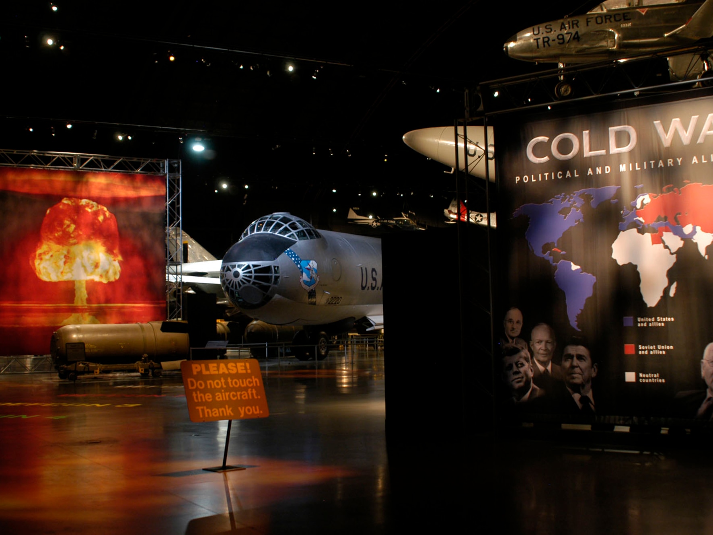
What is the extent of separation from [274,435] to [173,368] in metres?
13.8

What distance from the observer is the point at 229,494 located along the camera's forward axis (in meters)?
6.19

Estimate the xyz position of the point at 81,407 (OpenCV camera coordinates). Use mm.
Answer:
(-5242, 2671, 13593)

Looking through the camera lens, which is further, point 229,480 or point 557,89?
point 557,89

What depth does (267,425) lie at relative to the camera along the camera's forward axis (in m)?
10.7

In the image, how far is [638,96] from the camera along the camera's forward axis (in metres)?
9.14

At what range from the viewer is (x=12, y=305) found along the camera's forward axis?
931 inches

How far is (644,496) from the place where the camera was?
597 cm

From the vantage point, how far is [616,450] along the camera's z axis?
8261mm

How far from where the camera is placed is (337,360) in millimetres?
28642

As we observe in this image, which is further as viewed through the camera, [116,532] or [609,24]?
[609,24]

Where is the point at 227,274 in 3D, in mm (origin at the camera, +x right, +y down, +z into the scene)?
(-3889, 225, 21552)

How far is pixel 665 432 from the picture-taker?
9.16 meters

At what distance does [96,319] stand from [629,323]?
800 inches

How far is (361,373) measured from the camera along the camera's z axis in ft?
68.5

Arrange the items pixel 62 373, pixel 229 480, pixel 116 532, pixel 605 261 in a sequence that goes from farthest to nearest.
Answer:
1. pixel 62 373
2. pixel 605 261
3. pixel 229 480
4. pixel 116 532

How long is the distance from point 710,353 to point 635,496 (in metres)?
3.02

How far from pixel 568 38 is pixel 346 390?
856 centimetres

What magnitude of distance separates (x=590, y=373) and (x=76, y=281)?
20.2 m

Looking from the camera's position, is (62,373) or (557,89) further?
(62,373)

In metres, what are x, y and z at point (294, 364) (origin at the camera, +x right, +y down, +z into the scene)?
(-2.26, 3.55, 26.19)

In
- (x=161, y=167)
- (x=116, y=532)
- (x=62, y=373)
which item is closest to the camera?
(x=116, y=532)

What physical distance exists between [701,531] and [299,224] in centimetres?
1866
